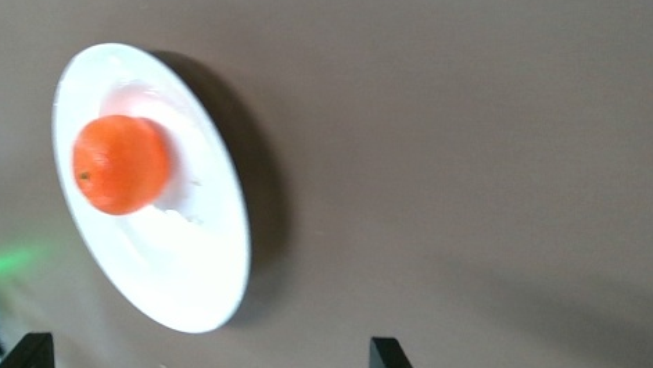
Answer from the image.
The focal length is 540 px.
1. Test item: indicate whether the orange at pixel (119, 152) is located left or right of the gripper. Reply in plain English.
From the hand's current position, the orange at pixel (119, 152) is to the left.
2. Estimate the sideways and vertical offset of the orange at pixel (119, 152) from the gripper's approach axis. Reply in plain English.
To center the orange at pixel (119, 152) on the tool axis, the gripper moves 7.6 centimetres left and 3.8 centimetres up.
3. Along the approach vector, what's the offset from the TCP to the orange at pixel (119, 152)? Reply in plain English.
The axial distance from the jaws to the orange at pixel (119, 152) is 20.4 centimetres.
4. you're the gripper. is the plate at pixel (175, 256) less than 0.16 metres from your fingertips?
No
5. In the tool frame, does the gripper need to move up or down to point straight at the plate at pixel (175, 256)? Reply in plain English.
In gripper coordinates, pointing straight at the plate at pixel (175, 256) requires the gripper to move down.
